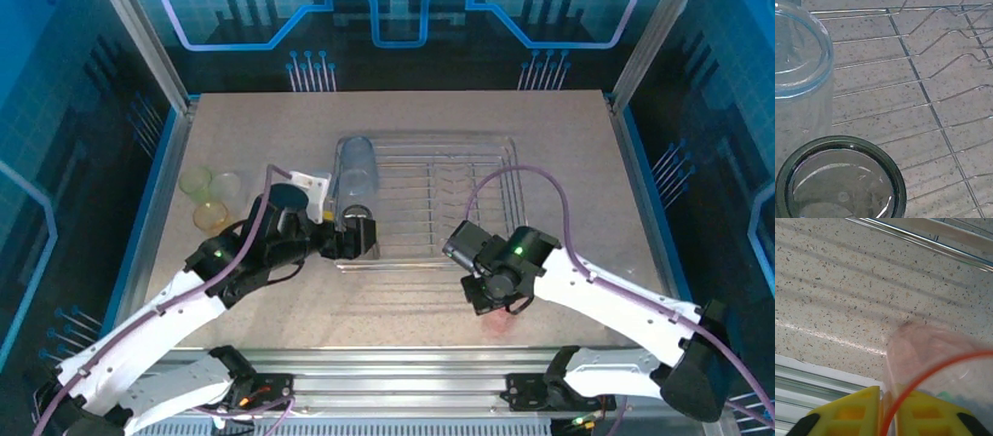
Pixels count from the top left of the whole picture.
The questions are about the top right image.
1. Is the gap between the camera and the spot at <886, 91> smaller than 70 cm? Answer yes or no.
Yes
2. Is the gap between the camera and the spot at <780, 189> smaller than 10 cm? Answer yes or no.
No
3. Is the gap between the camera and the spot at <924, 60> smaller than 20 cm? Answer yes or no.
No
